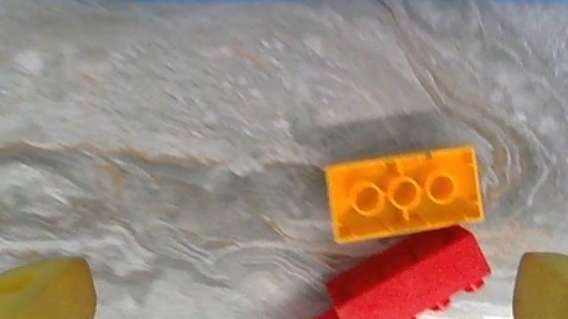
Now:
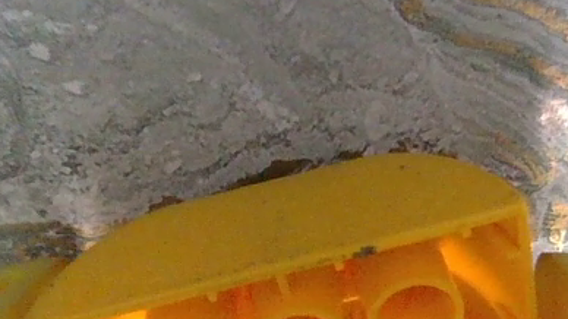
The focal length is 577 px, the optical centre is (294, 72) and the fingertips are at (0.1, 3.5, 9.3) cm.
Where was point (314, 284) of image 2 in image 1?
[411, 168]
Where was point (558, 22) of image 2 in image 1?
[485, 112]
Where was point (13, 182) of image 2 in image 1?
[302, 145]
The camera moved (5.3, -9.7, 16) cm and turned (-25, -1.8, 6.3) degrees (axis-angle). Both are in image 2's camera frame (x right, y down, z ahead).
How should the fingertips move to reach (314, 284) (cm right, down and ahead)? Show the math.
Same point in image 1: (411, 168)
Lens distortion: small
Corrected for the turn = (411, 168) rotated by (25, 1.8, -6.3) degrees = (430, -104)
Parallax in y = -104 - 284 = -388 px
Pixels from centre = -104 - 72 = -176 px
Depth = (focal length * move down - pixels from centre * move ahead) / parallax = (577 * (-9.7) - (-176) * 16) / (-388) = (-5596.9 - (-2816)) / (-388) = -2780.9 / (-388) = 7.2 cm
Right of the camera = (x - centre x) * depth / focal length = (314 - 294) * 7.2 / 577 = 0.2 cm
Down from the camera = (y - centre y) * depth / focal length = (284 - 72) * 7.2 / 577 = 2.6 cm
Offset = (right, down, depth) - fingertips = (0.2, 2.6, 7.2) - (0.1, 3.5, 9.3) = (0.1, -0.9, -2.1) cm
Between the fingers? maybe
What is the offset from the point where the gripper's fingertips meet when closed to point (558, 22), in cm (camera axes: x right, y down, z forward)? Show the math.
Same point in image 1: (485, 112)
Lens distortion: small
Corrected for the turn = (485, 112) rotated by (25, 1.8, -6.3) degrees = (510, -176)
Parallax in y = -176 - 22 = -198 px
Pixels from centre = -176 - 72 = -248 px
Depth = (focal length * move down - pixels from centre * move ahead) / parallax = (577 * (-9.7) - (-248) * 16) / (-198) = (-5596.9 - (-3968)) / (-198) = -1628.9 / (-198) = 8.2 cm
Right of the camera = (x - centre x) * depth / focal length = (558 - 294) * 8.2 / 577 = 3.8 cm
Down from the camera = (y - centre y) * depth / focal length = (22 - 72) * 8.2 / 577 = -0.7 cm
Offset = (right, down, depth) - fingertips = (3.8, -0.7, 8.2) - (0.1, 3.5, 9.3) = (3.7, -4.2, -1.1) cm
Between the fingers? no
